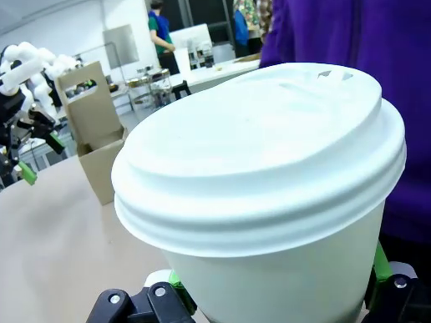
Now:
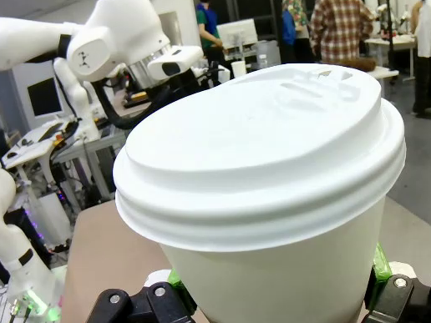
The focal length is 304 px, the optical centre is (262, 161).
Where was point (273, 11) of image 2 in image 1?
[227, 17]
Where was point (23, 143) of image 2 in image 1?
out of view
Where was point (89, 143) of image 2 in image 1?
[37, 147]
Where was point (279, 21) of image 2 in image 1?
[232, 24]
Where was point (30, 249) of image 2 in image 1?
out of view
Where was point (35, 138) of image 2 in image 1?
out of view
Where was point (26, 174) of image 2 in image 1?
out of view
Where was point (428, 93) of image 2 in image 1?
hidden
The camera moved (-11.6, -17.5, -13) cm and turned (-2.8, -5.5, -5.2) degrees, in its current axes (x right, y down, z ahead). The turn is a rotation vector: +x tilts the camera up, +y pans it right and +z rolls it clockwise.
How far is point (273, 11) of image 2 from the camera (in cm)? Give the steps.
Match in image 1: (227, 17)
Lens distortion: too large to triangulate
Depth by eye ≈ 599.4 cm
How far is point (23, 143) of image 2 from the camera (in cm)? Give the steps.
Match in image 1: out of view, so can't triangulate
Depth by eye ≈ 203.9 cm
